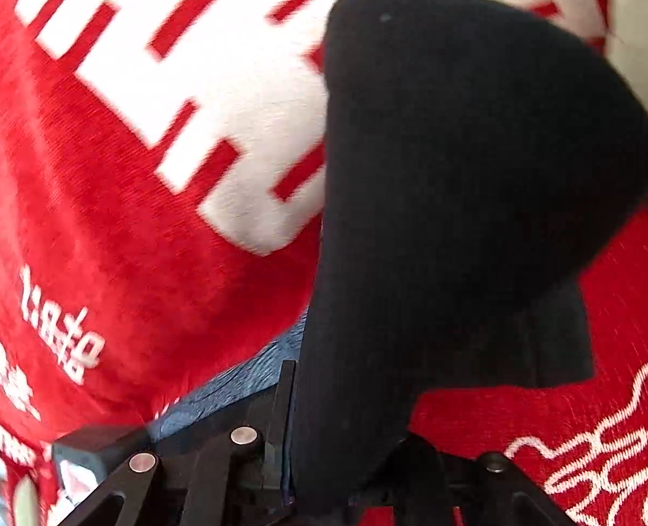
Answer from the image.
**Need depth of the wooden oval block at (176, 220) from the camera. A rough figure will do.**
I can't tell, because I don't see any wooden oval block.

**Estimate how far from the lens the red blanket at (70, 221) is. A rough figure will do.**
approx. 22 cm

